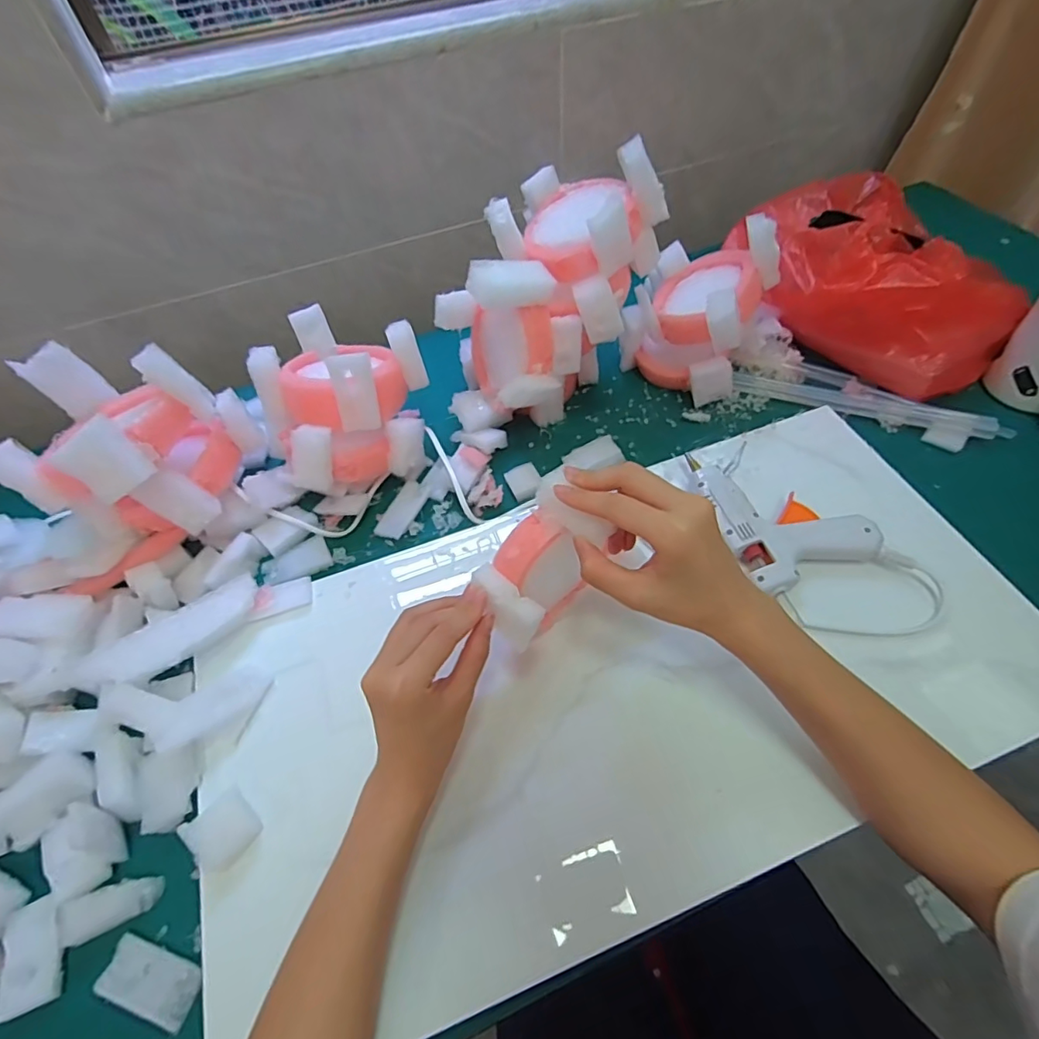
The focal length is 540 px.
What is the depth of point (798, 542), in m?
0.429
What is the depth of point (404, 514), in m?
0.477
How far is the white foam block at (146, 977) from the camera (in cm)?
30.6
